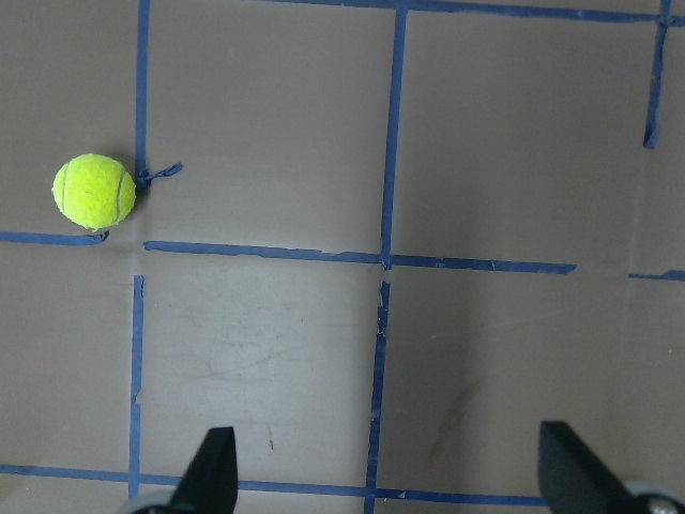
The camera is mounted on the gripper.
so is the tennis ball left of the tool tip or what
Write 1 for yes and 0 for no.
1
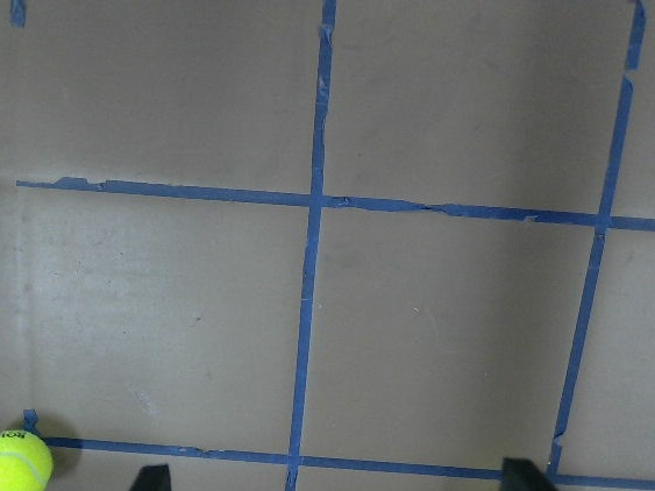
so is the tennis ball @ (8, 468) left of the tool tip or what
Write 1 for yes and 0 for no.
1
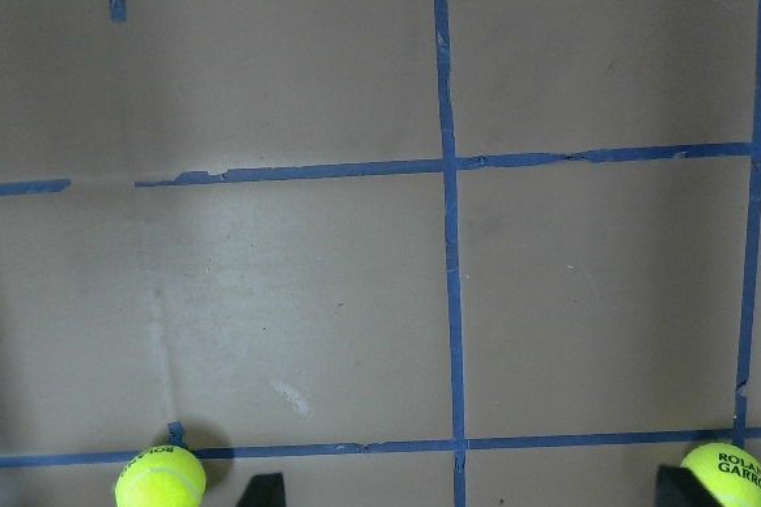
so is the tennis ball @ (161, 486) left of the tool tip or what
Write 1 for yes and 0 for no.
1
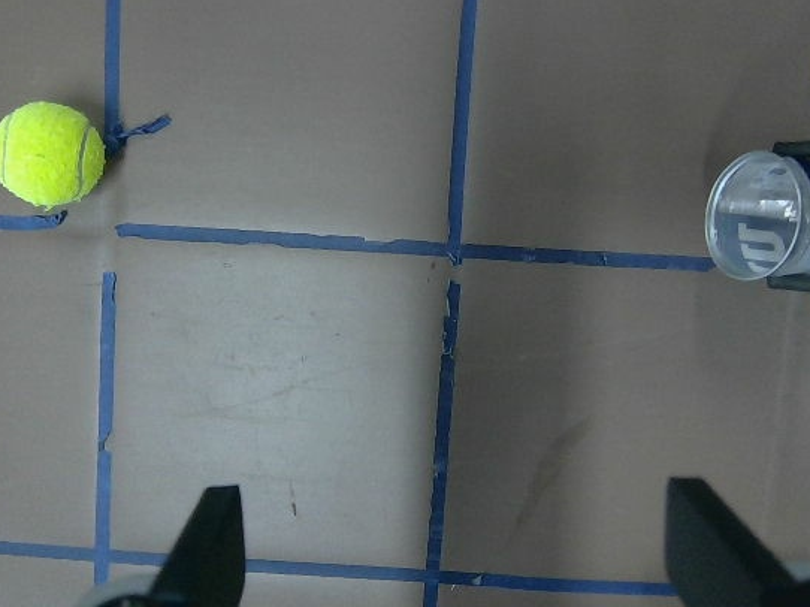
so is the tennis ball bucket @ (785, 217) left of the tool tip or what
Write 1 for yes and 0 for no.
0
